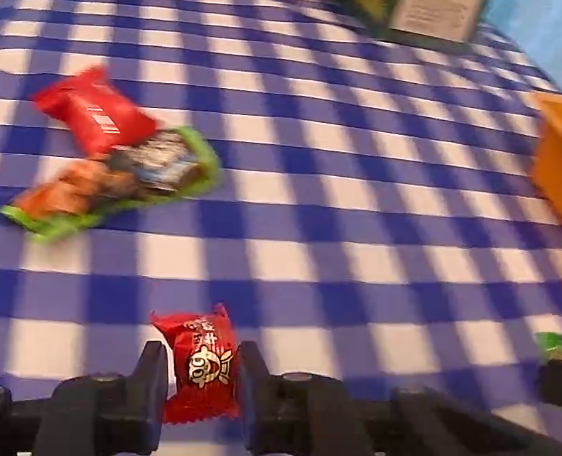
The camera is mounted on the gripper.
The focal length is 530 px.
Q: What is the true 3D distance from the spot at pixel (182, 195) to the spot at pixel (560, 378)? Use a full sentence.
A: The Euclidean distance from the spot at pixel (182, 195) to the spot at pixel (560, 378) measures 209 mm.
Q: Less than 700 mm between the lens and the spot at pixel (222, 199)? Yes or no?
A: yes
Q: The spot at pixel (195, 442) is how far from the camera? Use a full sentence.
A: The distance between the lens and the spot at pixel (195, 442) is 195 mm.
